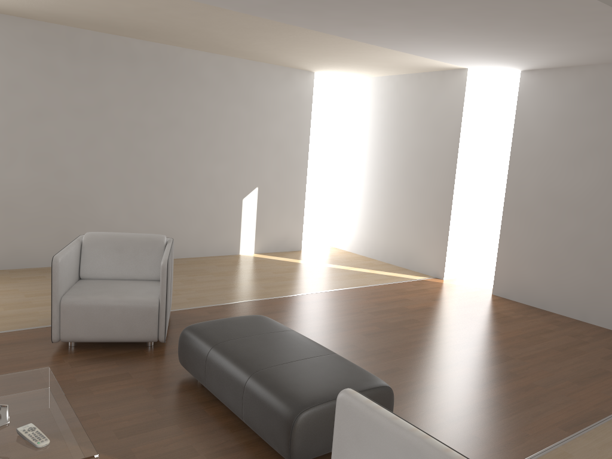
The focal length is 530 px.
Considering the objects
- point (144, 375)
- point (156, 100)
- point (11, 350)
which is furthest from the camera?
point (156, 100)

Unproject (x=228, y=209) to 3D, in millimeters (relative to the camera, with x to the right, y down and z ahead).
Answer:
(-1034, -268, 7084)

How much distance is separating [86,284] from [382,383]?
242 centimetres

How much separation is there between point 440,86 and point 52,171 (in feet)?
15.3

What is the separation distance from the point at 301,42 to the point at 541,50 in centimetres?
232

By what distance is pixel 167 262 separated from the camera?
3689mm

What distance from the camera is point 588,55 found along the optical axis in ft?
15.6

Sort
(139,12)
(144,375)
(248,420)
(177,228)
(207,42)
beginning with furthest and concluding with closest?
(177,228), (207,42), (139,12), (144,375), (248,420)

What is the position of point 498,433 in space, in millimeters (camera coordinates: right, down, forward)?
(1078, 1142, 2974)

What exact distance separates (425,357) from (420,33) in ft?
8.62

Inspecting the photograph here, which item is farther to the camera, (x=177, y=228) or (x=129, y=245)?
(x=177, y=228)

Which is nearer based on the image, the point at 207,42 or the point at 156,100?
the point at 207,42

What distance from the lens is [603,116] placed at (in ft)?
16.7

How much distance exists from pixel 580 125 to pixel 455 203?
173 centimetres

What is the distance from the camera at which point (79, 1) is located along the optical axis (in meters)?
4.51

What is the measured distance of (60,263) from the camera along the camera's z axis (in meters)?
3.56

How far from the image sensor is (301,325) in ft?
14.9

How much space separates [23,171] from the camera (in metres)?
5.57

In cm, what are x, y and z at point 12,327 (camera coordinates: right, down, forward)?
(-222, 74, 400)

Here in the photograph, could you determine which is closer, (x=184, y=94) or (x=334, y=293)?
(x=334, y=293)

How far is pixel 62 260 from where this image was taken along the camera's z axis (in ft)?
11.8

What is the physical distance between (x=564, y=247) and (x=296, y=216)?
3.66 meters

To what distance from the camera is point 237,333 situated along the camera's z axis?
3.24 meters
